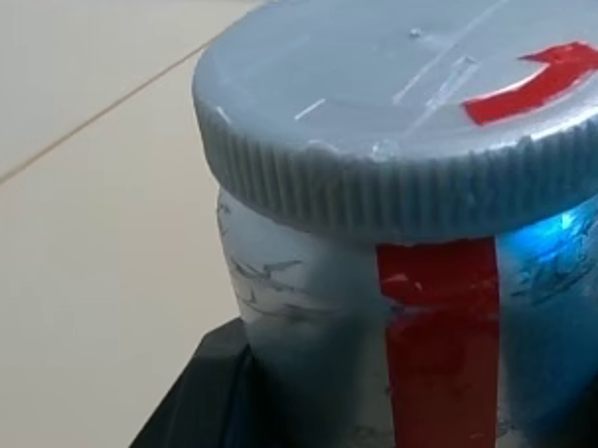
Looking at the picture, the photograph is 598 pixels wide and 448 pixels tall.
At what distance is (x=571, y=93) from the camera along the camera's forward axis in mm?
75

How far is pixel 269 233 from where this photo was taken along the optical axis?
8.3cm

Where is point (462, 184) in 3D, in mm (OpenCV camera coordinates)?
(15, -4, 70)

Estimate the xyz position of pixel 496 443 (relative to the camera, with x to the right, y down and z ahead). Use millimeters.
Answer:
(24, 26, 89)

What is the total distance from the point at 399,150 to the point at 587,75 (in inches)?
0.89

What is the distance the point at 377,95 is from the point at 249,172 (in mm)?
15

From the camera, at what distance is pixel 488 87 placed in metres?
0.077

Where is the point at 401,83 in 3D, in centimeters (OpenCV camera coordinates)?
(1.1, -1.4, 8.0)

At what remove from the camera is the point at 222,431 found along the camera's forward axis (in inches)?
3.50

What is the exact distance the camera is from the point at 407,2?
9.7 centimetres

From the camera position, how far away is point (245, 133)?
76 mm

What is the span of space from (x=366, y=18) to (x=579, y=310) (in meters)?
0.042

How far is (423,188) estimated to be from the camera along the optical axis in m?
0.070

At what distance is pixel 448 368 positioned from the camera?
8.2cm

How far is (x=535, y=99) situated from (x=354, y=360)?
0.111ft

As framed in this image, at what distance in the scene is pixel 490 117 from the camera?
7.3 cm
